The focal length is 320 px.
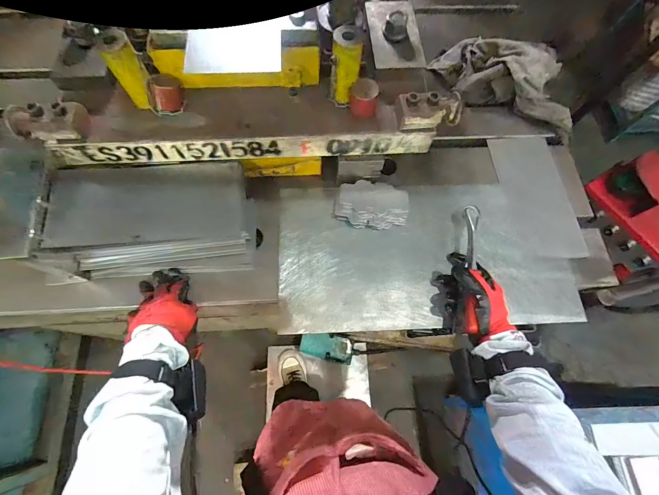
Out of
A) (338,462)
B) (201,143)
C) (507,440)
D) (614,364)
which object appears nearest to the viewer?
(507,440)

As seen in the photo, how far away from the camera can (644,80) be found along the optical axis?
1.66 meters

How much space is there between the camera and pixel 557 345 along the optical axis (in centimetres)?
167.2

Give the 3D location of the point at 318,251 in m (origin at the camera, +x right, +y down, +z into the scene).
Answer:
(-0.018, 0.007, 0.549)

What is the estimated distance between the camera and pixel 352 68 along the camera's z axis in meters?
0.44

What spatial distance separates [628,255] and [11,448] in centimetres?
214.9

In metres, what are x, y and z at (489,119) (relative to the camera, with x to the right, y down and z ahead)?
(0.340, -0.271, 0.678)

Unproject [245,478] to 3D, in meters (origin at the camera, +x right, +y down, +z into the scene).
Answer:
(-0.135, 0.373, 0.515)

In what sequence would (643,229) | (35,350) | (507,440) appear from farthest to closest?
(35,350)
(643,229)
(507,440)

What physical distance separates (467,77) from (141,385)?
769mm

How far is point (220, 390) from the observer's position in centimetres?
148.6

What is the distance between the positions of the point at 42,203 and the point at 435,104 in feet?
1.85

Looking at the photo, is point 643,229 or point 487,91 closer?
point 487,91

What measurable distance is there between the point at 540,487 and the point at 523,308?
0.945 feet

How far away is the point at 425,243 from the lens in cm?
56.1

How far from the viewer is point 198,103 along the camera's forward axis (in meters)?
0.49

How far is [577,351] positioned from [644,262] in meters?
0.94

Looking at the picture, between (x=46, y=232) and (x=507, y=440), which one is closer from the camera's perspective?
(x=507, y=440)

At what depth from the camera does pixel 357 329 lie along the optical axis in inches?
20.23

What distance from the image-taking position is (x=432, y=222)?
569 millimetres

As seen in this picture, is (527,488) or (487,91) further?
(487,91)

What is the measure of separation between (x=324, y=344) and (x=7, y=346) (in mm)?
1084

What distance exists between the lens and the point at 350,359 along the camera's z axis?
125.4cm
